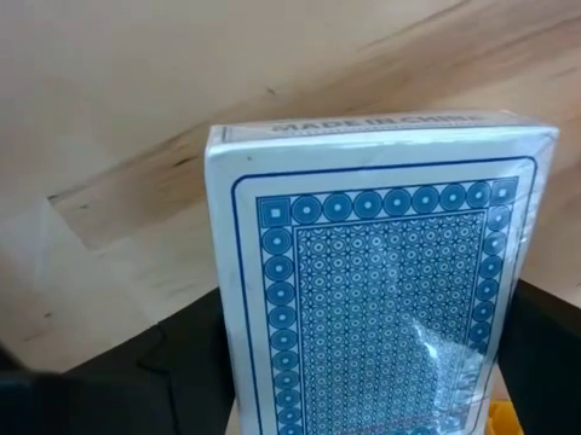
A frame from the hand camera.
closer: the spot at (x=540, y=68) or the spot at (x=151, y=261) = spot at (x=540, y=68)
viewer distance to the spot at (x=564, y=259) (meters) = 0.102
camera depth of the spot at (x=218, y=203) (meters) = 0.063
